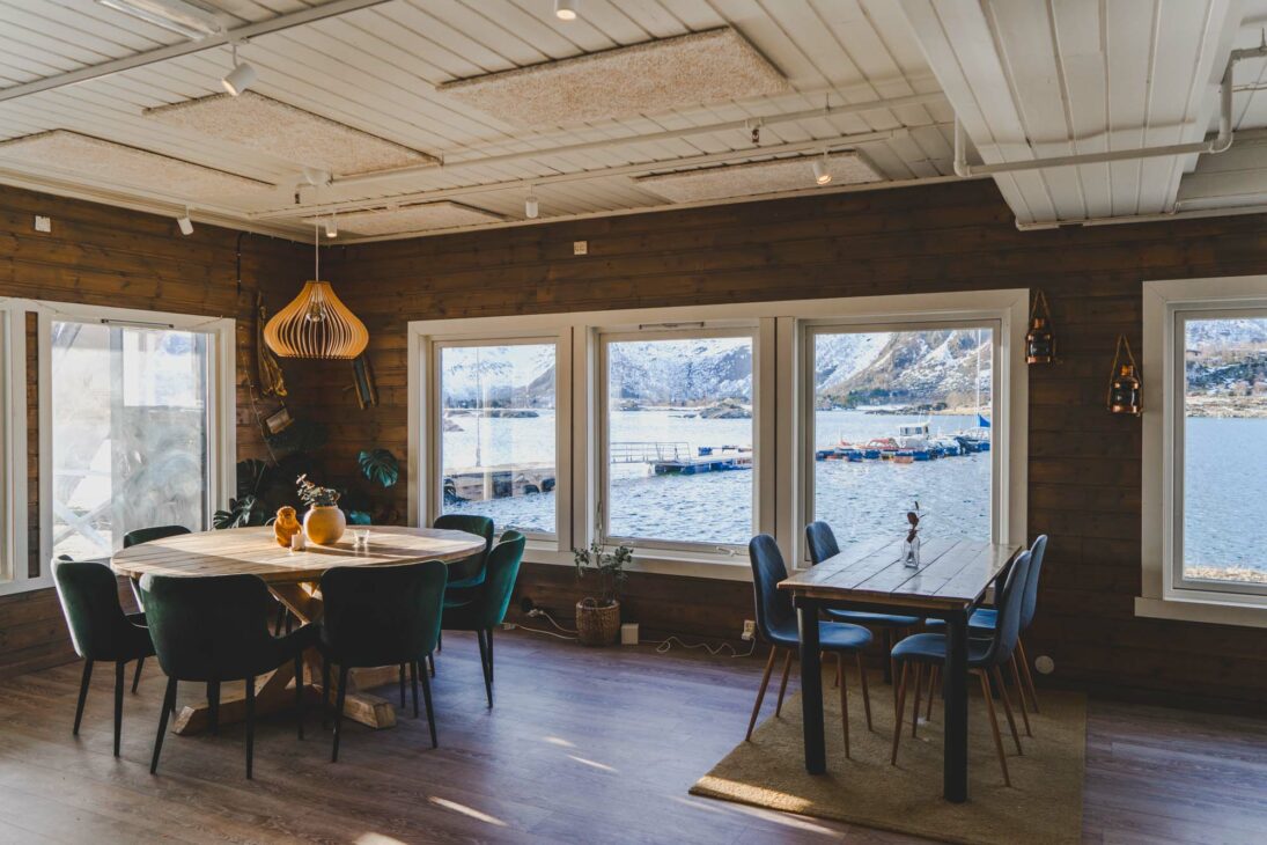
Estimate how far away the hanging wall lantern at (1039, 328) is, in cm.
493.8
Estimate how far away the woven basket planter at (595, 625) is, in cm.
596.9
